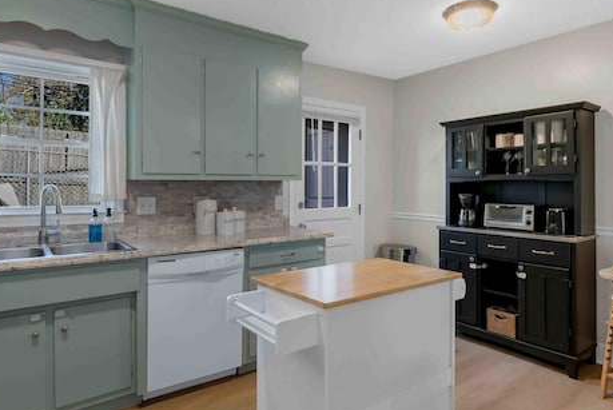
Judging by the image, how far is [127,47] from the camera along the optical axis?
2.68 metres

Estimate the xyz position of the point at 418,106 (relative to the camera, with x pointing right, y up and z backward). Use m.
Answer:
(1.19, 1.06, -4.39)

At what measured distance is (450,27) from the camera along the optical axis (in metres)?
2.98

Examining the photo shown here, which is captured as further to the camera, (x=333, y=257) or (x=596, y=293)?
(x=333, y=257)

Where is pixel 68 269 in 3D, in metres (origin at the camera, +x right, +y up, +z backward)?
(-1.24, -0.33, -2.19)

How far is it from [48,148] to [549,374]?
3.74 metres

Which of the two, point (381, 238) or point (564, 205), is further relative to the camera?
point (381, 238)

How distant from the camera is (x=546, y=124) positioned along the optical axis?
3071mm

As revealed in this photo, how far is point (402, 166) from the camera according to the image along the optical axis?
459 cm

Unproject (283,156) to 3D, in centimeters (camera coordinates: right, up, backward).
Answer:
(-19, 40, -339)

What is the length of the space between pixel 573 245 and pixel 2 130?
12.5 ft

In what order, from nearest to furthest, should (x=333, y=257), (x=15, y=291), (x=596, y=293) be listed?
(x=15, y=291) < (x=596, y=293) < (x=333, y=257)

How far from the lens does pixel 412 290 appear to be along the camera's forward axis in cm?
161

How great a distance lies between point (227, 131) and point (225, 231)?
0.75 meters

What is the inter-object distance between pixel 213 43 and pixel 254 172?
100 cm

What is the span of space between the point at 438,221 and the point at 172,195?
8.53 ft

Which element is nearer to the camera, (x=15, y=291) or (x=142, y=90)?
(x=15, y=291)

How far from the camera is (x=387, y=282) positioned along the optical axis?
64.0 inches

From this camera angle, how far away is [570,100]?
3.23 metres

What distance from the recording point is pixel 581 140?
296 cm

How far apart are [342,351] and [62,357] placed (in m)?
1.65

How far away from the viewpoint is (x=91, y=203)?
2.88 metres

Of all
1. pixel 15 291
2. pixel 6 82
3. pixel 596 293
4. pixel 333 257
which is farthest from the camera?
pixel 333 257
